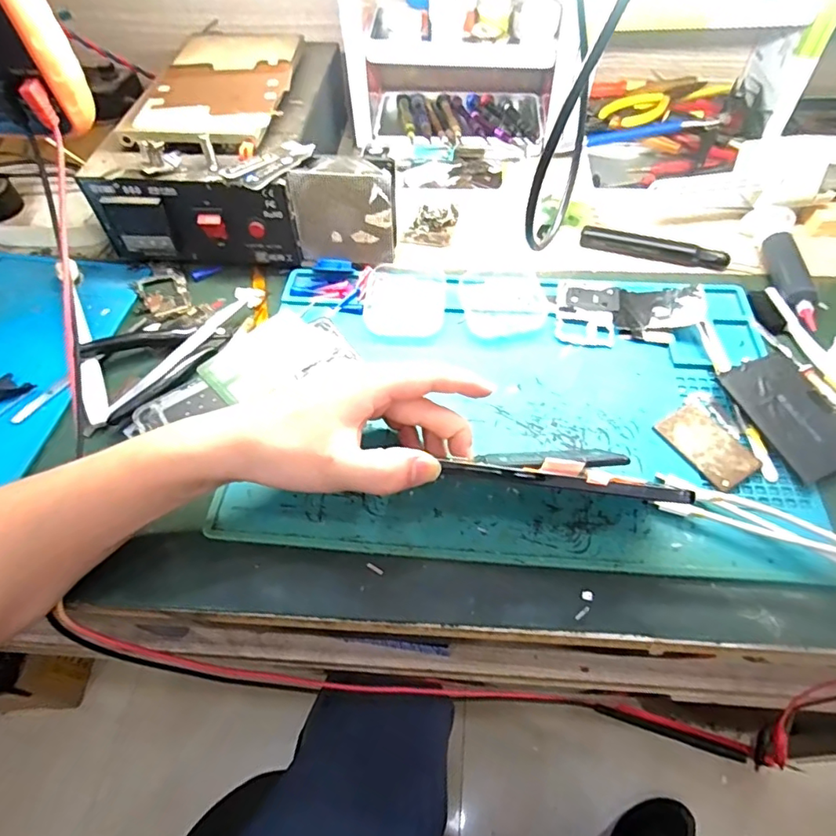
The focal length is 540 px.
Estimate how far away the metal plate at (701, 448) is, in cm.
35.6
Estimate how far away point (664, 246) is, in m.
0.464
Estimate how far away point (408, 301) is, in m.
0.429
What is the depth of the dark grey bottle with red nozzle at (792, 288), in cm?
43.6
